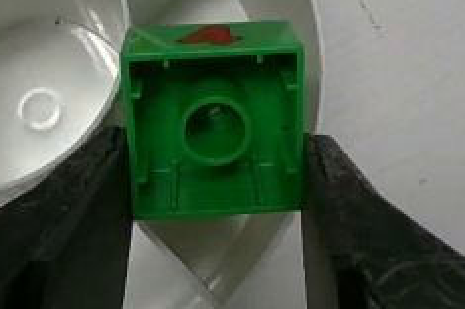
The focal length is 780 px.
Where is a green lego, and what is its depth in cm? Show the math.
Position in the image: (214, 94)
Opposite edges: (211, 24), (219, 214)
Apparent size = √((219 - 211)² + (214 - 24)²) = 190 px
Actual size ≈ 3.5 cm
Distance = focal length × actual size / apparent size = 780 × 3.5 / 190 = 14.4 cm
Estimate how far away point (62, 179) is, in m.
0.12
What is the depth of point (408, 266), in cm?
8.3
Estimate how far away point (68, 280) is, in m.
0.09
